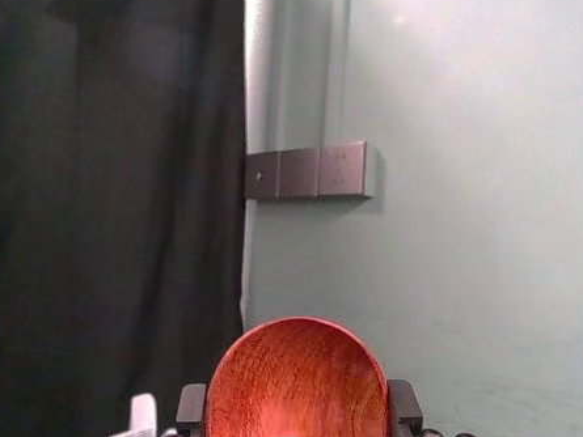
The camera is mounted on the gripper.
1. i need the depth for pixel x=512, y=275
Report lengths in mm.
708
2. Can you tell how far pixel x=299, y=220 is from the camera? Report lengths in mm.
933
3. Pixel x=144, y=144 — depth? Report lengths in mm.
893
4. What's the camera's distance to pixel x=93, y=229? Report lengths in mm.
843
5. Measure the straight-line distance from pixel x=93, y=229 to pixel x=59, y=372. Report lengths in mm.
238
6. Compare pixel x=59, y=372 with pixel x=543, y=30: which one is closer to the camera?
pixel x=543, y=30
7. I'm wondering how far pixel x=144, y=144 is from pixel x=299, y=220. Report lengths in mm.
305
